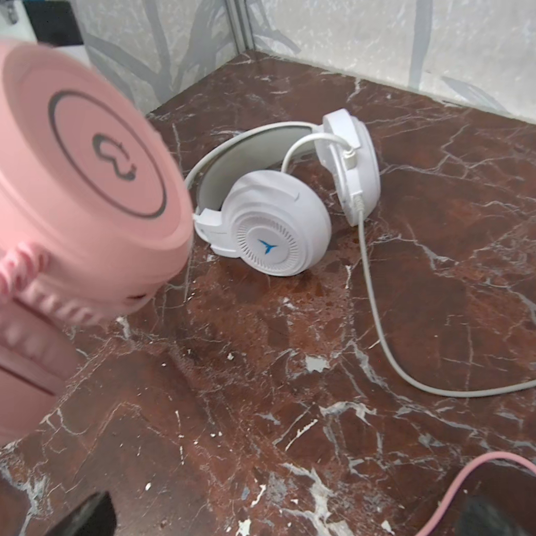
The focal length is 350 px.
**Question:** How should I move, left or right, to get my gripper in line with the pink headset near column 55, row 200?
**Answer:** Left

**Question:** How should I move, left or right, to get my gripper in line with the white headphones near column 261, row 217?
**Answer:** Left

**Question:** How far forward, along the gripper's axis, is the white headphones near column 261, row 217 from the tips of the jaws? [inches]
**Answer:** 8.8 in

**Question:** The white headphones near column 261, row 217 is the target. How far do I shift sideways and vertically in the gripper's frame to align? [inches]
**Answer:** Left 0.5 in / up 0.9 in

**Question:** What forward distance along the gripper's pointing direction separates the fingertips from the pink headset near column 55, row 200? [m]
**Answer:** 0.053 m

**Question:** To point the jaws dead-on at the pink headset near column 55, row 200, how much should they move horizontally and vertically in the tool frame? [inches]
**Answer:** Left 2.8 in / up 2.6 in

